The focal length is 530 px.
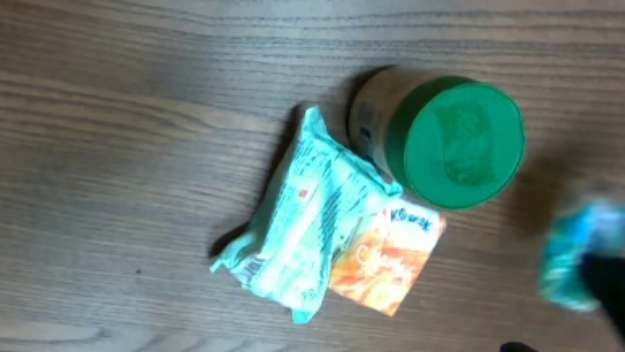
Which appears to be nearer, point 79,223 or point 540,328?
point 79,223

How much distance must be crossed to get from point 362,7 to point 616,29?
175mm

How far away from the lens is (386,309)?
0.36 meters

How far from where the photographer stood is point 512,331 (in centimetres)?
42.7

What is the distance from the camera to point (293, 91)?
327 mm

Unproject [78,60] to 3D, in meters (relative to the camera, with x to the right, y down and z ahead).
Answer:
(-0.135, -0.067, 0.288)

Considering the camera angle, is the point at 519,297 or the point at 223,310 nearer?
the point at 223,310

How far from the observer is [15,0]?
27.0 cm

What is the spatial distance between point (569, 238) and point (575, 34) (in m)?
0.13

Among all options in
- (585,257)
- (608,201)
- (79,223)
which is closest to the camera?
(79,223)

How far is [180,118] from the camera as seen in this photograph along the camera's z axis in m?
0.31

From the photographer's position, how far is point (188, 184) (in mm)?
326

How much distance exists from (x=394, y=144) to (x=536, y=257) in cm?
20.2

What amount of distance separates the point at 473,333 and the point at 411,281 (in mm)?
99

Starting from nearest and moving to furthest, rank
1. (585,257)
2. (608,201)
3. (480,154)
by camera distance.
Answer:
(480,154), (585,257), (608,201)

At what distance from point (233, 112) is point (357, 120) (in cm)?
7.5

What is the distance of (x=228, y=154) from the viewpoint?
0.33 meters

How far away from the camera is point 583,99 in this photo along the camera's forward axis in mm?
381

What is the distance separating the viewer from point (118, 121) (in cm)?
30.3

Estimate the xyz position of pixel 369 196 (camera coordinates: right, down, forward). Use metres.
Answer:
(0.032, 0.012, 0.316)

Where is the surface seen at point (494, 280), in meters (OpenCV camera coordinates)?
(0.133, 0.077, 0.408)

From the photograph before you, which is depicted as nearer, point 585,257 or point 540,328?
point 585,257

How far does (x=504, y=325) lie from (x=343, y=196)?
19.7 cm
